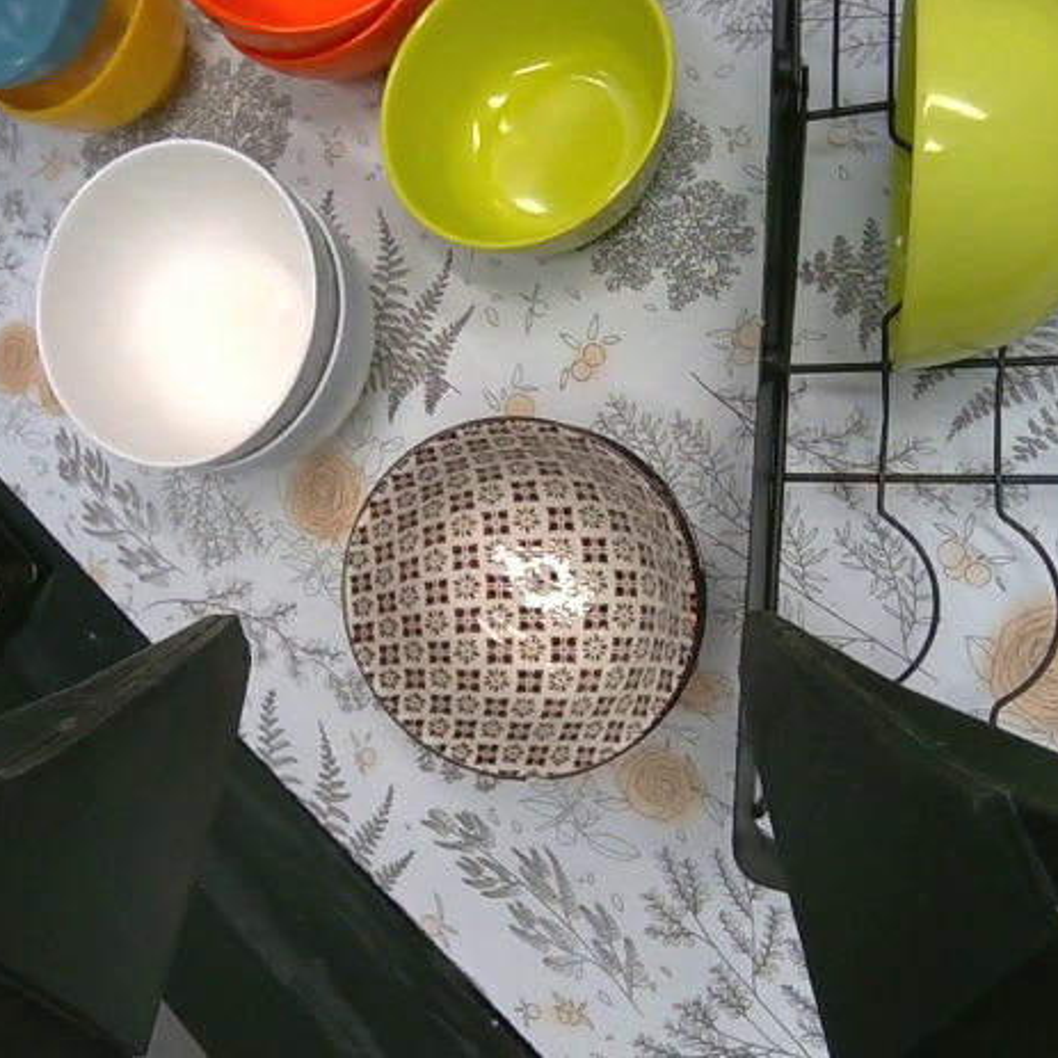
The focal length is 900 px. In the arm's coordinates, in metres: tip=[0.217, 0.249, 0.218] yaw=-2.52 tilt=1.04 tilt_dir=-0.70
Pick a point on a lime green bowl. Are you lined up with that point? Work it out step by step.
Lime green bowl: pixel (531, 85)
Spot straight below the gripper: (668, 630)
Gap right in the image: about -0.061 m
Gap up in the image: about 0.219 m
Image right, in the arm's axes = (cos(yaw), sin(yaw)) = (cos(-2.52), sin(-2.52)) = (-0.813, -0.582)
Image up, in the arm's axes = (-sin(yaw), cos(yaw)) = (0.582, -0.813)
Move = gap right * image right + gap up * image up = -0.061 * (-0.813, -0.582) + 0.219 * (0.582, -0.813) = (0.177, -0.143) m
New position = tip + move = (0.217, 0.249) + (0.177, -0.143) = (0.394, 0.106) m
Distance to move = sqrt(0.177^2 + (-0.143)^2) = 0.228 m
Lined up (within 0.02 m)? 0.228 >= 0.02, so no
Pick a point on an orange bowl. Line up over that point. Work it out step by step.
Orange bowl: pixel (373, 46)
Spot straight below the gripper: (668, 630)
Gap right in the image: about -0.113 m
Gap up in the image: about 0.226 m
Image right, in the arm's axes = (cos(yaw), sin(yaw)) = (cos(-2.52), sin(-2.52)) = (-0.813, -0.582)
Image up, in the arm's axes = (-sin(yaw), cos(yaw)) = (0.582, -0.813)
Move = gap right * image right + gap up * image up = -0.113 * (-0.813, -0.582) + 0.226 * (0.582, -0.813) = (0.223, -0.118) m
New position = tip + move = (0.217, 0.249) + (0.223, -0.118) = (0.440, 0.131) m
Distance to move = sqrt(0.223^2 + (-0.118)^2) = 0.252 m
Lined up already (within 0.02 m)? 0.252 >= 0.02, so no
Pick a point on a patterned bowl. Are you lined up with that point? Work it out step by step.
Patterned bowl: pixel (526, 588)
Spot straight below the gripper: (668, 630)
Gap right in the image: about -0.045 m
Gap up in the image: about 0.013 m
Image right, in the arm's axes = (cos(yaw), sin(yaw)) = (cos(-2.52), sin(-2.52)) = (-0.813, -0.582)
Image up, in the arm's axes = (-sin(yaw), cos(yaw)) = (0.582, -0.813)
Move = gap right * image right + gap up * image up = -0.045 * (-0.813, -0.582) + 0.013 * (0.582, -0.813) = (0.044, 0.016) m
New position = tip + move = (0.217, 0.249) + (0.044, 0.016) = (0.261, 0.265) m
Distance to move = sqrt(0.044^2 + 0.016^2) = 0.047 m
Lined up (within 0.02 m)? 0.047 >= 0.02, so no
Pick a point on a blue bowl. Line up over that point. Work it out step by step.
Blue bowl: pixel (28, 17)
Spot straight below the gripper: (668, 630)
Gap right in the image: about -0.254 m
Gap up in the image: about 0.251 m
Image right, in the arm's axes = (cos(yaw), sin(yaw)) = (cos(-2.52), sin(-2.52)) = (-0.813, -0.582)
Image up, in the arm's axes = (-sin(yaw), cos(yaw)) = (0.582, -0.813)
Move = gap right * image right + gap up * image up = -0.254 * (-0.813, -0.582) + 0.251 * (0.582, -0.813) = (0.353, -0.056) m
New position = tip + move = (0.217, 0.249) + (0.353, -0.056) = (0.570, 0.193) m
Distance to move = sqrt(0.353^2 + (-0.056)^2) = 0.357 m
Lined up already (within 0.02 m)? 0.357 >= 0.02, so no
